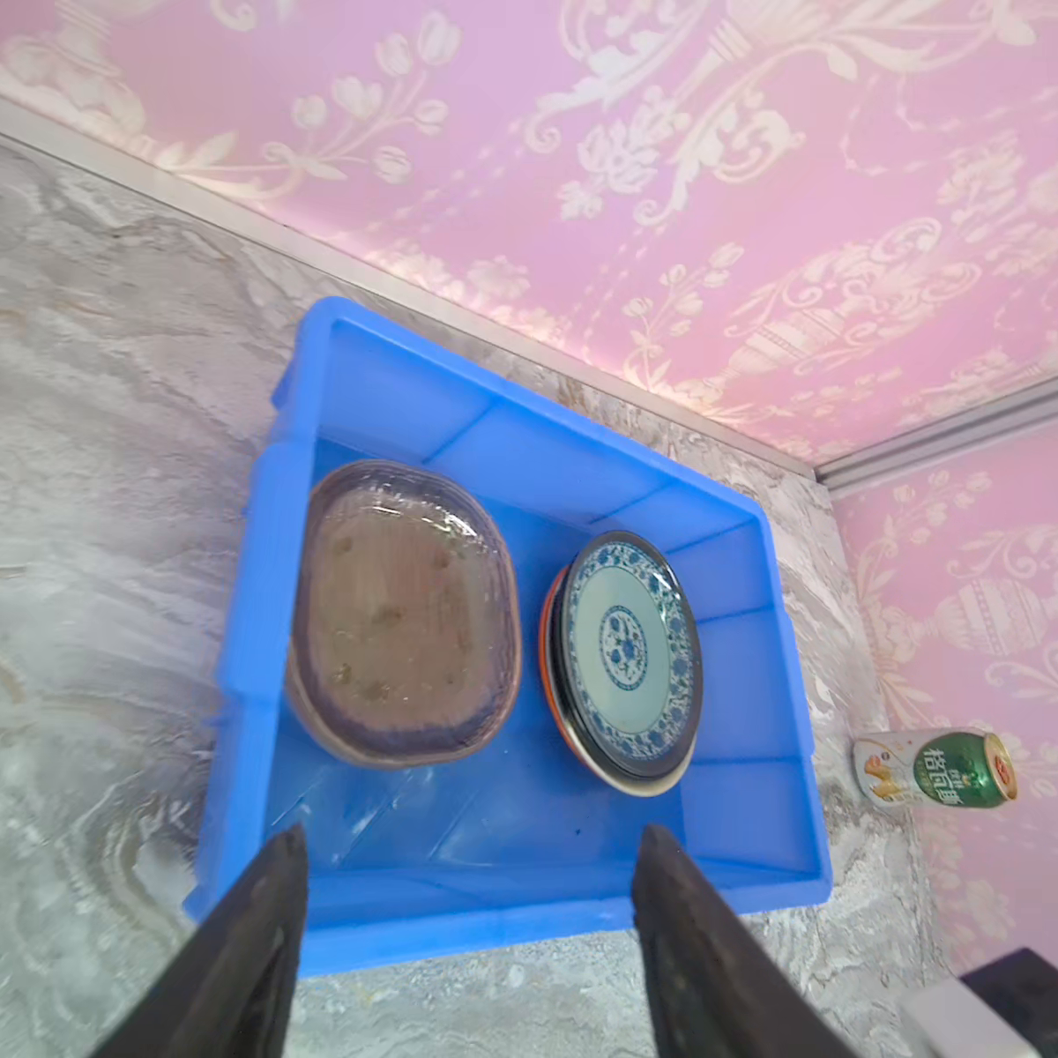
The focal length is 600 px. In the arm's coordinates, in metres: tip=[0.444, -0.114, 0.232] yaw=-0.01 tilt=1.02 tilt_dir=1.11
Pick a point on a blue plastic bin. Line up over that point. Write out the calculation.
Blue plastic bin: at (474, 853)
Where the gripper would land: (235, 832)
Error right in the picture ~ 0.159 m
Error up in the picture ~ -0.018 m
Picture right, in the arm's axes = (cos(yaw), sin(yaw)) = (cos(-0.01), sin(-0.01)) = (1.000, -0.010)
Picture up, in the arm's axes = (-sin(yaw), cos(yaw)) = (0.010, 1.000)
Move = error right * picture right + error up * picture up = 0.159 * (1.000, -0.010) + (-0.018) * (0.010, 1.000) = (0.159, -0.020) m
New position = tip + move = (0.444, -0.114) + (0.159, -0.020) = (0.603, -0.134) m
Length of the move = sqrt(0.159**2 + (-0.020)**2) = 0.160 m
Lined up to begin with (within 0.02 m)? 0.160 >= 0.02, so no
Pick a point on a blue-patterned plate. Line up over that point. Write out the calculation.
Blue-patterned plate: at (628, 622)
Where the gripper would land: (235, 832)
Error right in the picture ~ 0.274 m
Error up in the picture ~ 0.114 m
Picture right, in the arm's axes = (cos(yaw), sin(yaw)) = (cos(-0.01), sin(-0.01)) = (1.000, -0.010)
Picture up, in the arm's axes = (-sin(yaw), cos(yaw)) = (0.010, 1.000)
Move = error right * picture right + error up * picture up = 0.274 * (1.000, -0.010) + 0.114 * (0.010, 1.000) = (0.275, 0.111) m
New position = tip + move = (0.444, -0.114) + (0.275, 0.111) = (0.719, -0.003) m
Length of the move = sqrt(0.275**2 + 0.111**2) = 0.297 m
Lined up to begin with (within 0.02 m)? 0.297 >= 0.02, so no
